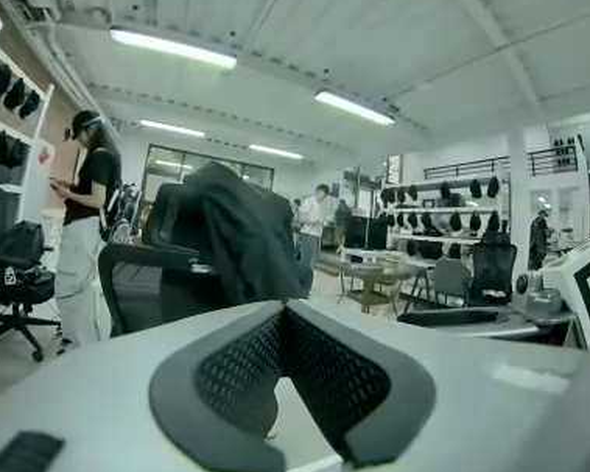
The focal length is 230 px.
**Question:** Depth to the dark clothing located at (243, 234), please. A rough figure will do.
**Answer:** 47 cm

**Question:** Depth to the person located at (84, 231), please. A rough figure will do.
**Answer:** 116 cm

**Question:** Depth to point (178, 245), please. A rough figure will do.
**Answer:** 52 cm

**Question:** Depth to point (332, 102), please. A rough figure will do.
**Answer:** 250 cm

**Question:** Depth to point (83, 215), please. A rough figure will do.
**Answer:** 114 cm

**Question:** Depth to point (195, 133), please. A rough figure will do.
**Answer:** 428 cm

